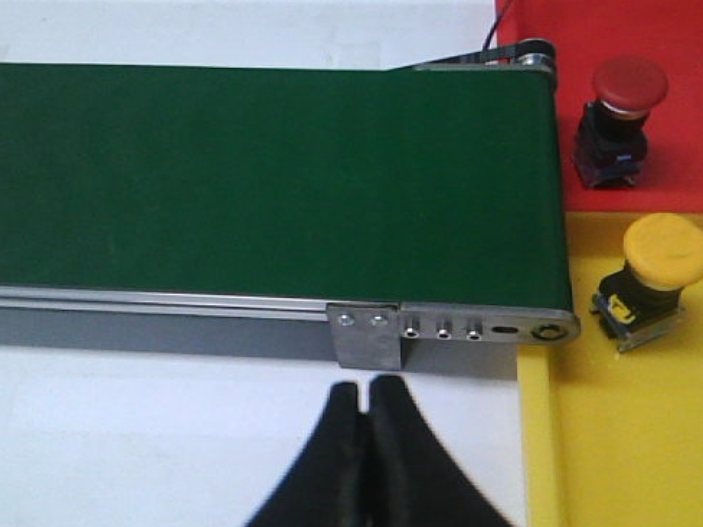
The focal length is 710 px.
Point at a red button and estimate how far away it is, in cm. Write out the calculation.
Position in the image: (630, 84)
Edges: (594, 84), (667, 84)
Apparent size = 667 − 594 = 73 px
Real size ≈ 3.7 cm
Depth = focal length × real size / apparent size = 710 × 3.7 / 73 = 36.0 cm
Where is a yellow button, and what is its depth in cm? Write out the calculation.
Position in the image: (669, 251)
Edges: (650, 215), (685, 286)
Apparent size = √((685 − 650)² + (286 − 215)²) = 79 px
Real size ≈ 3.6 cm
Depth = focal length × real size / apparent size = 710 × 3.6 / 79 = 32.4 cm
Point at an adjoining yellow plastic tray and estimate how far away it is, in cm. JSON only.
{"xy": [677, 451], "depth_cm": 34.4}
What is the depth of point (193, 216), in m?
0.353
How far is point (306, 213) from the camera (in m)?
0.351
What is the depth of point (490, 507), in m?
0.076
